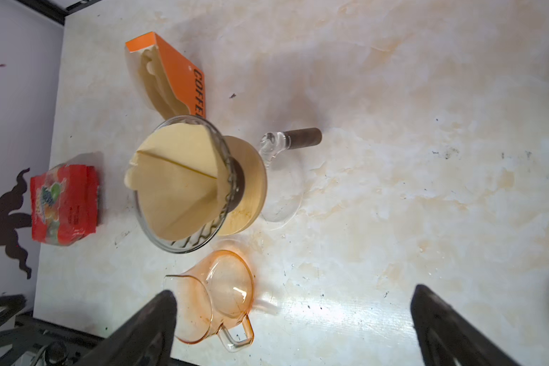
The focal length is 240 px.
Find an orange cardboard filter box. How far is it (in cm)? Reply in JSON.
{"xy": [168, 80], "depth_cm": 34.6}
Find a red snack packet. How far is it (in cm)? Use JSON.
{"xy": [64, 191], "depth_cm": 47.4}
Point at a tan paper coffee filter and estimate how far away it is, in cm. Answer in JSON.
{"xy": [178, 175], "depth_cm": 23.4}
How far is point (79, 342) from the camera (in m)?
0.479
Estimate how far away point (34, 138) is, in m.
0.608
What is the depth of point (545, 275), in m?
0.248
